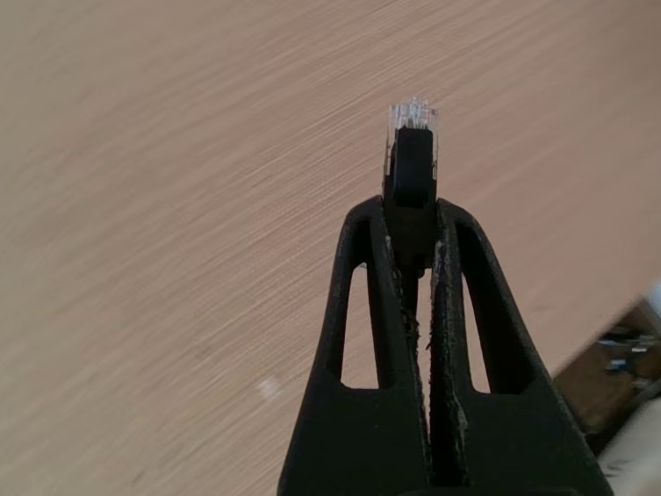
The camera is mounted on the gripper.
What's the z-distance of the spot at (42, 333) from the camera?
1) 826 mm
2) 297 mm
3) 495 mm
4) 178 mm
2)

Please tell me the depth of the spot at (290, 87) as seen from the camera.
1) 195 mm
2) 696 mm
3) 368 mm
3)

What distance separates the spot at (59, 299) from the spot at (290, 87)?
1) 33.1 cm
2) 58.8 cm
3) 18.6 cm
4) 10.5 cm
3)

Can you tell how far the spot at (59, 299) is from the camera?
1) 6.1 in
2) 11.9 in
2)

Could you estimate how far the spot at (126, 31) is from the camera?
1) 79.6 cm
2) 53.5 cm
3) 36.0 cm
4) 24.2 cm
3)

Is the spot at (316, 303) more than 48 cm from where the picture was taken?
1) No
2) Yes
1)

